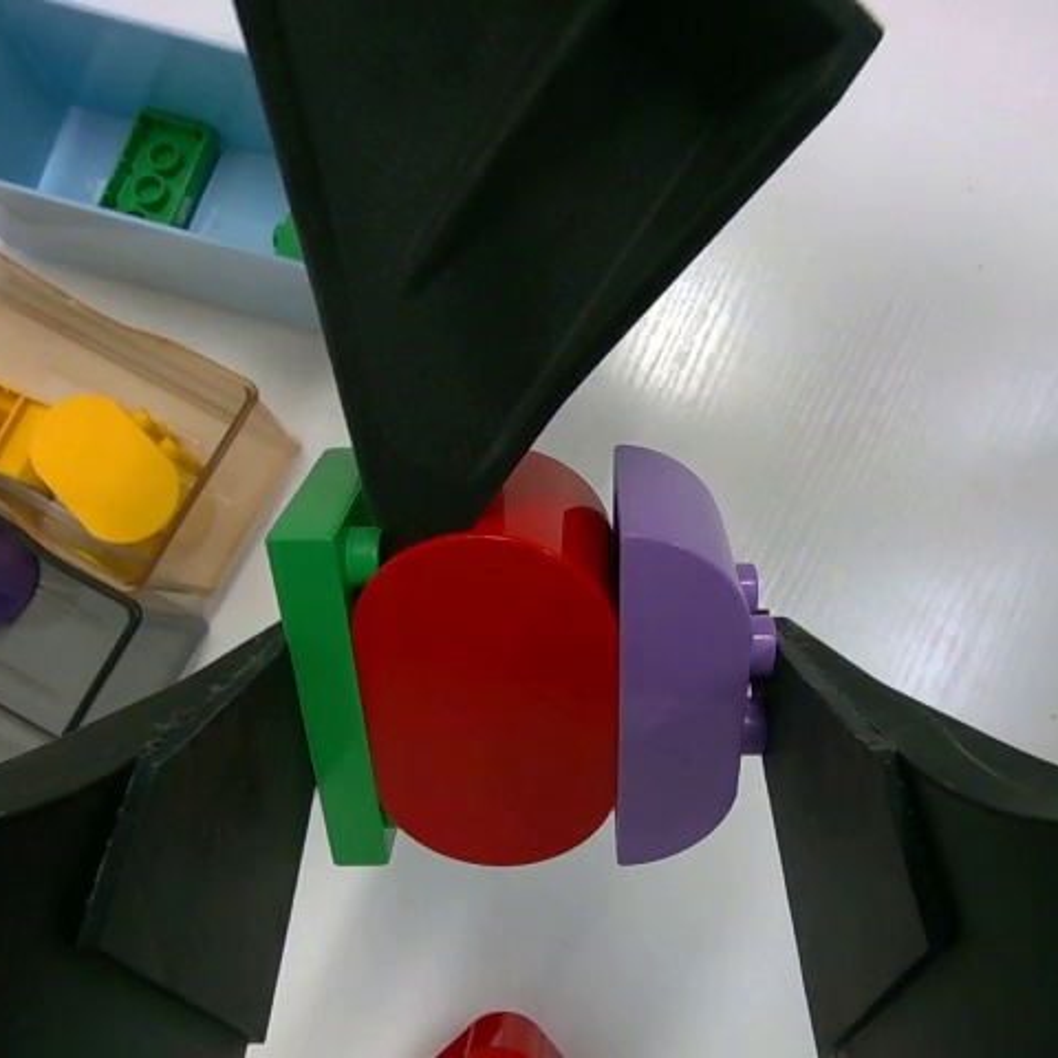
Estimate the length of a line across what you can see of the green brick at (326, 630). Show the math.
Actual span ≈ 6.5 cm
Endpoints: (318, 462), (339, 862)
Apparent span = sqrt((339 - 318)^2 + (862 - 462)^2) = 401 px
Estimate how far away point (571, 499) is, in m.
0.14
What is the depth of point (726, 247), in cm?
36.8
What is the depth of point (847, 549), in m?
0.35
